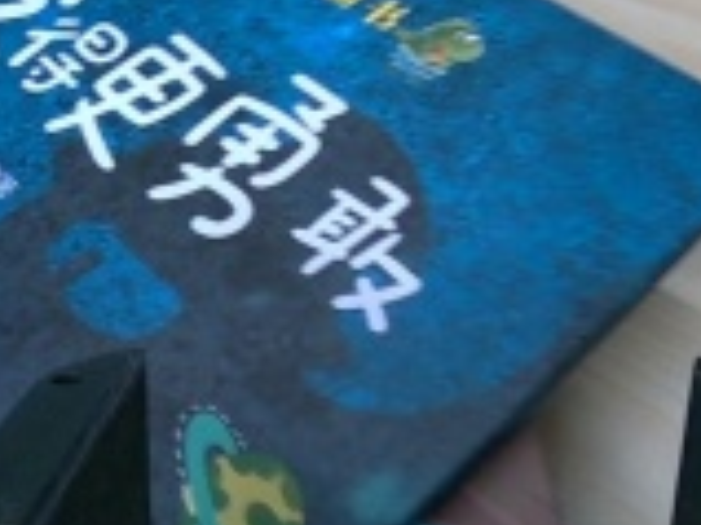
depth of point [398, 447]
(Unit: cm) Approx. 12.5 cm.
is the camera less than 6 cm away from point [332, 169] No.
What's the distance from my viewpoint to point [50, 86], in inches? Approx. 6.5 in.
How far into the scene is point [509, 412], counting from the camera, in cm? Approx. 12.6 cm.
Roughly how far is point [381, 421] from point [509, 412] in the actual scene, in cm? Approx. 1.8 cm.
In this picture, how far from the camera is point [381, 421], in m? Approx. 0.120 m.
